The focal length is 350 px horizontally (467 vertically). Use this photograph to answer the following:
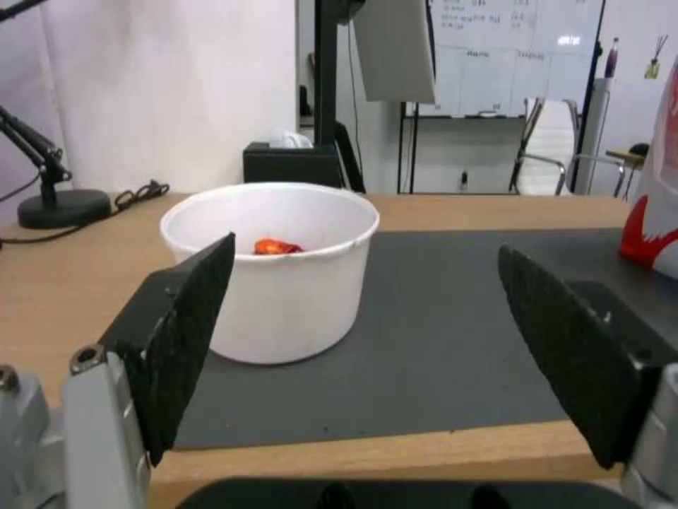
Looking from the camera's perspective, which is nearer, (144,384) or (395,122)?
(144,384)

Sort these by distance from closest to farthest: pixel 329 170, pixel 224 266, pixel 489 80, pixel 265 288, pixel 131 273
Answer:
pixel 224 266 → pixel 265 288 → pixel 131 273 → pixel 329 170 → pixel 489 80

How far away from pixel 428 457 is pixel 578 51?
354.9 cm

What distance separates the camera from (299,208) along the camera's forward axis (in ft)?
1.565

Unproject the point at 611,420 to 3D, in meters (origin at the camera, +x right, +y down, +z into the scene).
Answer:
(0.064, 0.029, 0.079)

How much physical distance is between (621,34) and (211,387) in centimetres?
388.6

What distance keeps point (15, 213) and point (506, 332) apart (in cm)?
100.9

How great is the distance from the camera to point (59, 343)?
349mm

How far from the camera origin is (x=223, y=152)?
32.55 inches

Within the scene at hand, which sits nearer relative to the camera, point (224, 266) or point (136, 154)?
point (224, 266)

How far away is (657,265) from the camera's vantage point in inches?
20.35

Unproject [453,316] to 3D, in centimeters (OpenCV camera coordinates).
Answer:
(13.9, 5.4, 41.0)

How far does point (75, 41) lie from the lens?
0.738m

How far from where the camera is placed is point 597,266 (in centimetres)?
53.9

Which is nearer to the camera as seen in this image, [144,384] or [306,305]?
[144,384]

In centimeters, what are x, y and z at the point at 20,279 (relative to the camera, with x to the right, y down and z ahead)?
(-42.6, 2.4, 45.5)

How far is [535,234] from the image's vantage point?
0.656 metres

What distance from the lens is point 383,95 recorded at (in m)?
2.021

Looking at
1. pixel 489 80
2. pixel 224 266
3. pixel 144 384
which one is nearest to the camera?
pixel 144 384

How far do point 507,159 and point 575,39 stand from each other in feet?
2.833

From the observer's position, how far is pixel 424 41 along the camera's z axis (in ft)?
5.512

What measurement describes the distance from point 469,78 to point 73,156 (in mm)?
2797

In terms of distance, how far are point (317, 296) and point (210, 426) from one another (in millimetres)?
118
